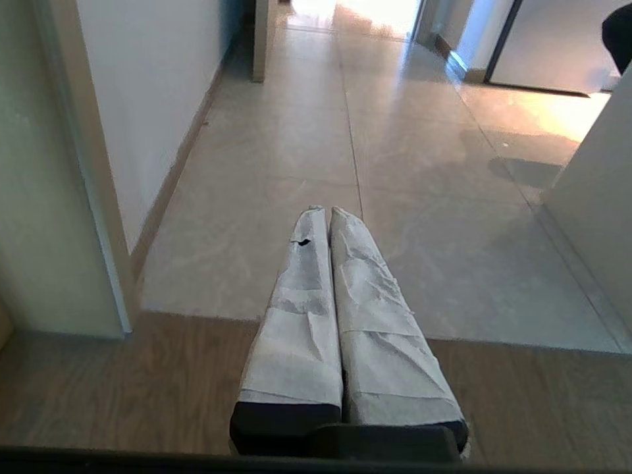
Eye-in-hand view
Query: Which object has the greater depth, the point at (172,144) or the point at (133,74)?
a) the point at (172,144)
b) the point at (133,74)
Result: a)
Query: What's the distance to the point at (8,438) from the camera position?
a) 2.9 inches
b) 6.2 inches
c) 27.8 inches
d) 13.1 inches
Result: c)
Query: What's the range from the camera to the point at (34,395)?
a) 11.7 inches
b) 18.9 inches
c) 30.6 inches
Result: c)
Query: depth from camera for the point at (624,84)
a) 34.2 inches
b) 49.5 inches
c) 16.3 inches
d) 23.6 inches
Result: b)
